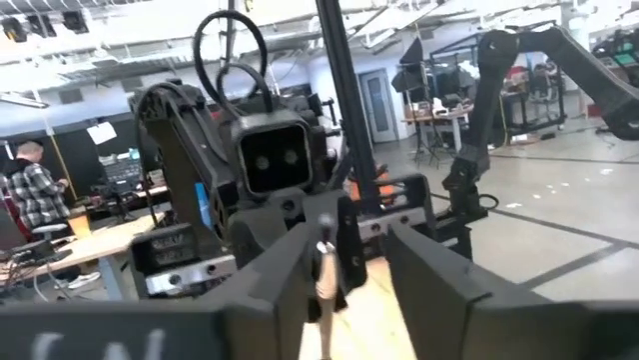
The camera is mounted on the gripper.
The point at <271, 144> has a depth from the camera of twenty centimetres.
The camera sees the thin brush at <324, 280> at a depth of twelve centimetres.
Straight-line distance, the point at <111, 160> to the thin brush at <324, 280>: four hundred two centimetres.
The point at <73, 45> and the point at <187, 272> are four hundred forty-eight centimetres apart.
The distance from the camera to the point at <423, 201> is twenty-one centimetres.
